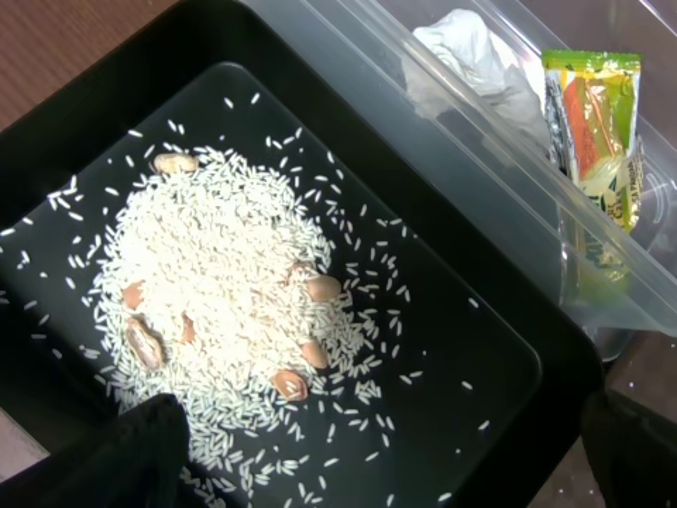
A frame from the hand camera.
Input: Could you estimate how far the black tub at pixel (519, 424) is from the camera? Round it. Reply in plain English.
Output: The black tub at pixel (519, 424) sits about 23 cm away.
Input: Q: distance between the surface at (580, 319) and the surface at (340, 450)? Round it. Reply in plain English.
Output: Around 15 cm.
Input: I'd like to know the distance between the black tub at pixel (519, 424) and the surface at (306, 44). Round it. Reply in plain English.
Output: I get 22 cm.
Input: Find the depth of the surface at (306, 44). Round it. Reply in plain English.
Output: Estimated at 21 cm.
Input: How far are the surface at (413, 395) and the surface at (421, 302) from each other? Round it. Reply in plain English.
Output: Somewhere around 5 cm.
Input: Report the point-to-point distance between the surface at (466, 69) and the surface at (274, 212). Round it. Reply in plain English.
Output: Looks like 12 cm.
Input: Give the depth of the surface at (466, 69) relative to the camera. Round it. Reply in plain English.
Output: Maybe 23 cm.
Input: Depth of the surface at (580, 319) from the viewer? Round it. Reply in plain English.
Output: Approximately 24 cm.
